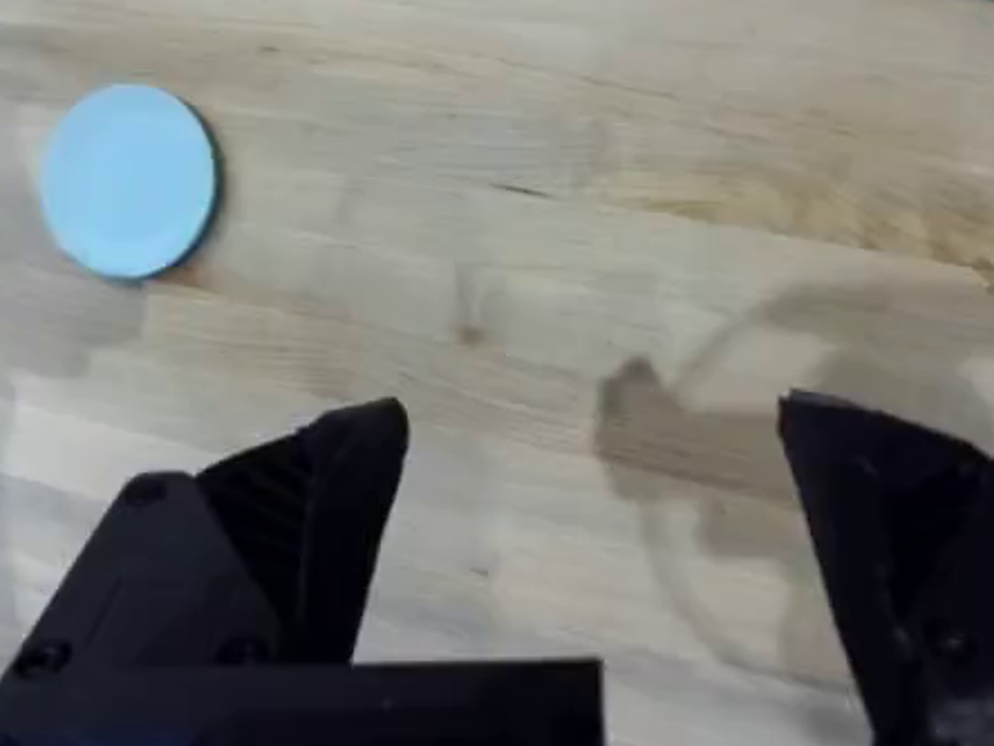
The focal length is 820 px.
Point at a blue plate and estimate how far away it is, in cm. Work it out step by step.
Pixel: (126, 182)
Endpoints: (129, 86), (129, 278)
Apparent span = 278 - 86 = 192 px
True span ≈ 11.4 cm
Distance = focal length × true span / apparent span = 820 × 11.4 / 192 = 48.7 cm
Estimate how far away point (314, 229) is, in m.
0.471
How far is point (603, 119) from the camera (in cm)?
44.1
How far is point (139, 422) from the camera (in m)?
0.490
